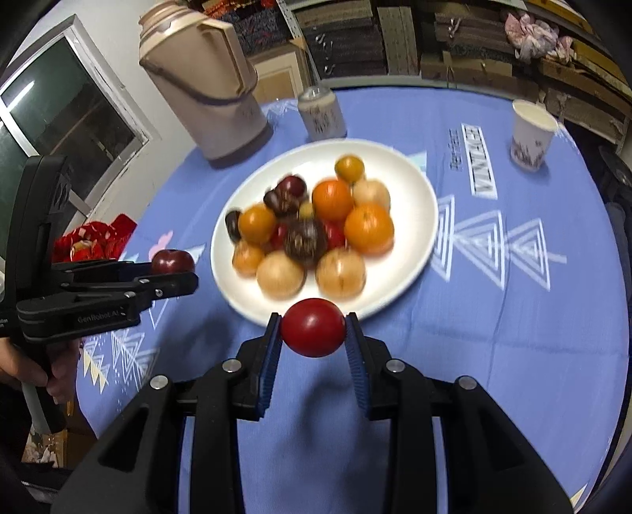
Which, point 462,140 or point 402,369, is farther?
point 462,140

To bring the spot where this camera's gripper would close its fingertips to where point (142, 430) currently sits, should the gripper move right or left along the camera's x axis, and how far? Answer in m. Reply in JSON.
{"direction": "left", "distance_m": 0.049}

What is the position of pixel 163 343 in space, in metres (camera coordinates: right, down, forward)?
(-0.202, 0.113, 0.272)

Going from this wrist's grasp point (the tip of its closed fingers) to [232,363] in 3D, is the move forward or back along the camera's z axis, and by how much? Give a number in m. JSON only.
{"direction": "back", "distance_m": 0.053}

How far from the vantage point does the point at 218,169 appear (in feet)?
1.487

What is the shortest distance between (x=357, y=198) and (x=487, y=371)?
0.211 metres

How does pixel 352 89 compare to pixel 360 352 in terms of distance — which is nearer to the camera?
pixel 360 352

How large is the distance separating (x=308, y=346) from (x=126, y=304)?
0.337ft

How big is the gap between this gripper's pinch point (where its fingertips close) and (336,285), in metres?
0.073

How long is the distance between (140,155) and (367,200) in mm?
1373

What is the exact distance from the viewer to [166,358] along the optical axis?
259 millimetres

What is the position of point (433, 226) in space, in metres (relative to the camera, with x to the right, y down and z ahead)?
(0.109, -0.031, 0.198)

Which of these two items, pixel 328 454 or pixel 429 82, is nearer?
pixel 328 454

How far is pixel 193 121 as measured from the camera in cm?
34.9

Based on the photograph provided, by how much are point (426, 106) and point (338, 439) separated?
0.513 m

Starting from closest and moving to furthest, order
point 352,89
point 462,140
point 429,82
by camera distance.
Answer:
point 462,140 → point 429,82 → point 352,89

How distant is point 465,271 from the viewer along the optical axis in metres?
0.200

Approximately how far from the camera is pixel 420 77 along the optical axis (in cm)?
84.8

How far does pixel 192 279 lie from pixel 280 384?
0.123m

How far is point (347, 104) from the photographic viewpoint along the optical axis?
42.2 cm

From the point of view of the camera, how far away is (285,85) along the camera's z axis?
1067mm

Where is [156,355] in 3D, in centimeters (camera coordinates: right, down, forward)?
(-21.4, 13.1, 26.6)

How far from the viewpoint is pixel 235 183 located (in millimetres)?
393

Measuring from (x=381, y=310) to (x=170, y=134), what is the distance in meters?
1.498

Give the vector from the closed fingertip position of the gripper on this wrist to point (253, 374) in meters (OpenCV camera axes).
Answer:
(-0.020, 0.001, -0.057)

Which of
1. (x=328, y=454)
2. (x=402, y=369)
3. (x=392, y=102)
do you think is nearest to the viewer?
(x=402, y=369)

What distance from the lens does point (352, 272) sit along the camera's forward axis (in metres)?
0.197
